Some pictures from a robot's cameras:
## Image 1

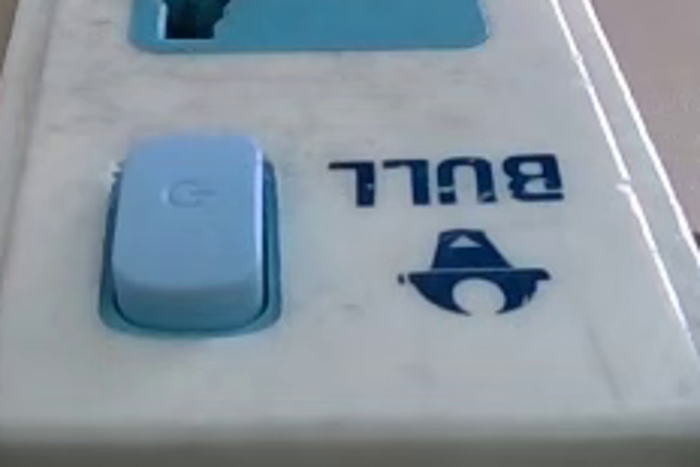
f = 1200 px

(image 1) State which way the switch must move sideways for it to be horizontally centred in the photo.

Right.

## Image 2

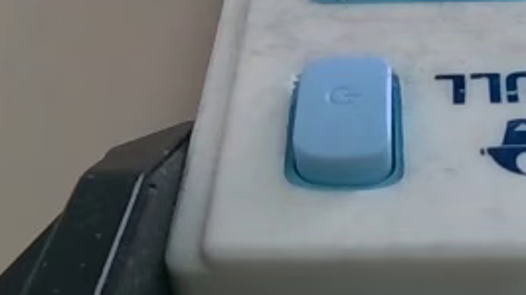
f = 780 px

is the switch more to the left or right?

Right.

